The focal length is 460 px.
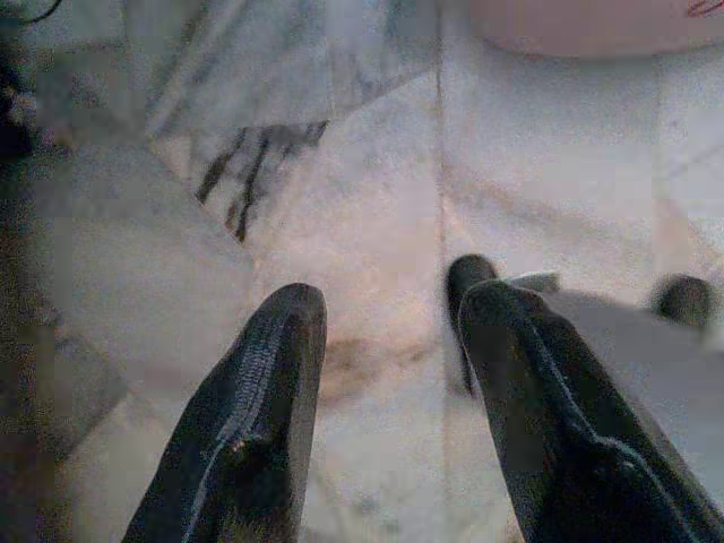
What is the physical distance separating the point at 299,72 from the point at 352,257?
0.26 m

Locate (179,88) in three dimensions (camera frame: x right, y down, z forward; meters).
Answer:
(-0.259, -0.252, 0.638)

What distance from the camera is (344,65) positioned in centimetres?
61.0

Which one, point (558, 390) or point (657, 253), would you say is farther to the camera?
point (657, 253)

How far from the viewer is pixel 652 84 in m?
0.57

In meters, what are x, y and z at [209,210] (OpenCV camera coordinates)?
(-0.217, -0.083, 0.642)

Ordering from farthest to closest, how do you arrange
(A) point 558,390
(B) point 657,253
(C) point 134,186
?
(C) point 134,186 > (B) point 657,253 > (A) point 558,390

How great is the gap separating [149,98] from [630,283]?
69.5cm

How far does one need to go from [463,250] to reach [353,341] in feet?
0.63

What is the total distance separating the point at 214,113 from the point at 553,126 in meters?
0.45

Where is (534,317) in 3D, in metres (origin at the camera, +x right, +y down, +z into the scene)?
(0.028, 0.008, 0.078)

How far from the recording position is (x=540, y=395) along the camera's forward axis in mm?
66

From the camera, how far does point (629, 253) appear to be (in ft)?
1.92

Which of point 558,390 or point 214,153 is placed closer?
point 558,390

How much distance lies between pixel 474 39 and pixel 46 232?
677 mm

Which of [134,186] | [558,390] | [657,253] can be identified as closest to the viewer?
[558,390]

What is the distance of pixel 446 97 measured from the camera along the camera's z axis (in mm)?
599

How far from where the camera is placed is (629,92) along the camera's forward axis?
0.57 m

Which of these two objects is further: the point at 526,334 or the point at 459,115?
the point at 459,115

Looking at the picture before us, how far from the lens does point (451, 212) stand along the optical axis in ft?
2.00

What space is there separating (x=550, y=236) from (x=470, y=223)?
0.10 m

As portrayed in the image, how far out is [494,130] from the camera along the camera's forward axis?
1.947 ft

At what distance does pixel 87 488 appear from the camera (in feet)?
2.42
